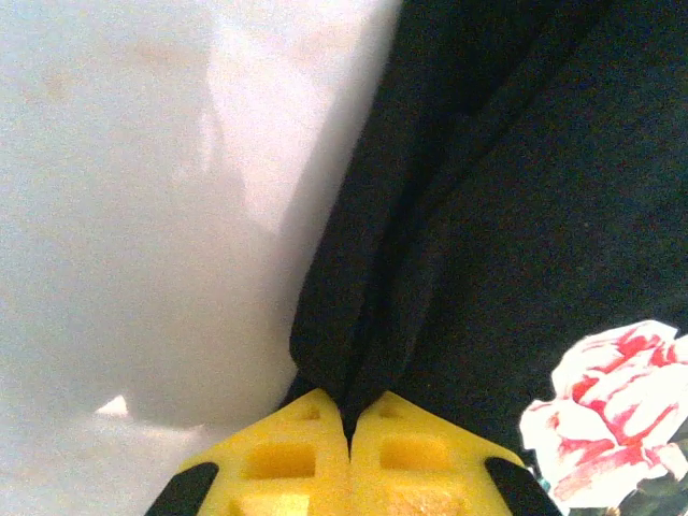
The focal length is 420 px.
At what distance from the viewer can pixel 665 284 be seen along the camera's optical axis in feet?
0.304

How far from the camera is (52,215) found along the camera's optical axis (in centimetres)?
6.2

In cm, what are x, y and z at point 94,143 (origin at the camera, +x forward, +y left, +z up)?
(6.1, 3.7, 1.7)

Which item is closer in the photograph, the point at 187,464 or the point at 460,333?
the point at 187,464

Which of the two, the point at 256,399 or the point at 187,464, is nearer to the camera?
the point at 187,464

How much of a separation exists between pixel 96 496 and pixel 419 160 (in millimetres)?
90

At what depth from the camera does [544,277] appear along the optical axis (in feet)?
0.283

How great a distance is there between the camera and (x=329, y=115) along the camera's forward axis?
0.076 m

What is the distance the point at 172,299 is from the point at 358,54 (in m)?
0.054

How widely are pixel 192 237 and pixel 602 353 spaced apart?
91 millimetres

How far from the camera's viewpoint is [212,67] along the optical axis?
0.065 metres

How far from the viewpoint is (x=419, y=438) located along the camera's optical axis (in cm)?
7.1

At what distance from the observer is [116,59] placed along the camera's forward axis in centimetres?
5.9

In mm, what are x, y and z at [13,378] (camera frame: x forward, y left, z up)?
(68, 54, -20)

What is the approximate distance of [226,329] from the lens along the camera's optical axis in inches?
3.21
